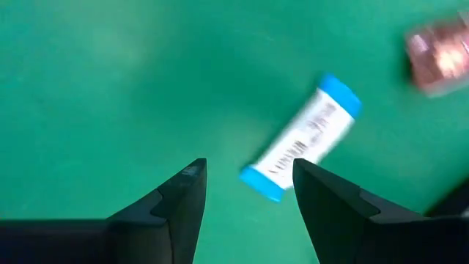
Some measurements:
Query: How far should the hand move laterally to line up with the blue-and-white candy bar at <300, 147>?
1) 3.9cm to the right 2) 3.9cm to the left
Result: 1
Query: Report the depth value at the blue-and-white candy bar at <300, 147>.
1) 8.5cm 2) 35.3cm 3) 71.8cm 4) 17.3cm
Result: 4
